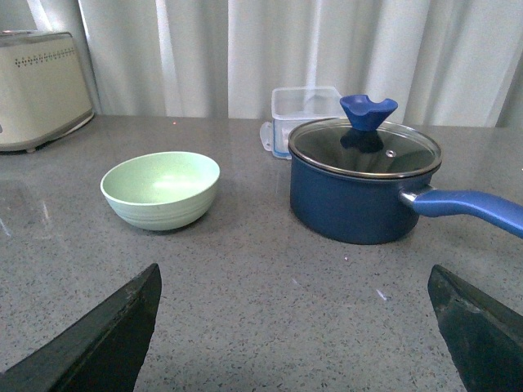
the green bowl at [161, 190] is the destination; in depth from the camera, the long handle goes farther
To reach the green bowl at [161, 190], the long handle would have to move horizontally in the image, toward the left.
